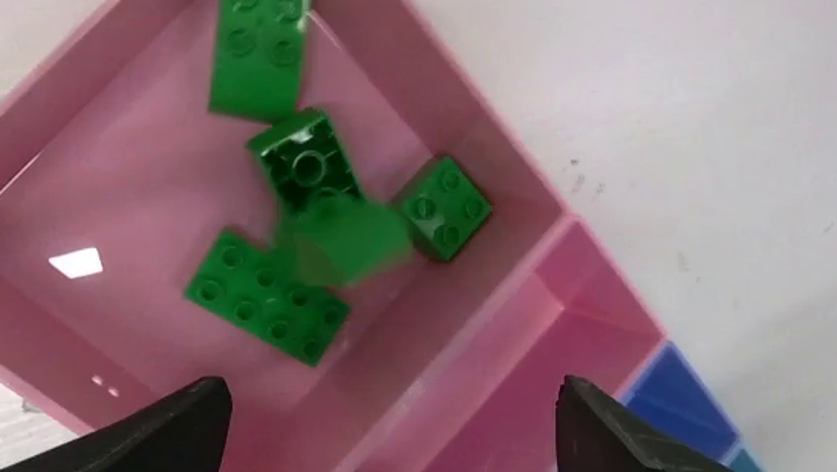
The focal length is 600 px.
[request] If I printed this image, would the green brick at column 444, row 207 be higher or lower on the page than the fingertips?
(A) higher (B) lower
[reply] (A) higher
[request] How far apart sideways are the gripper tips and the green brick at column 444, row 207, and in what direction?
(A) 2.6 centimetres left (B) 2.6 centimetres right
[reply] (B) 2.6 centimetres right
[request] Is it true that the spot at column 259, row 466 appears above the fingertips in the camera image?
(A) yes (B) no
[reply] (B) no
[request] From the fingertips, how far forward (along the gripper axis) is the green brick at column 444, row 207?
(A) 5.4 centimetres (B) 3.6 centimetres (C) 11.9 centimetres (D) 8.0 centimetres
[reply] (C) 11.9 centimetres
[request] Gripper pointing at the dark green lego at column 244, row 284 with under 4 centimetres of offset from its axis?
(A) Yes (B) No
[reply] (B) No
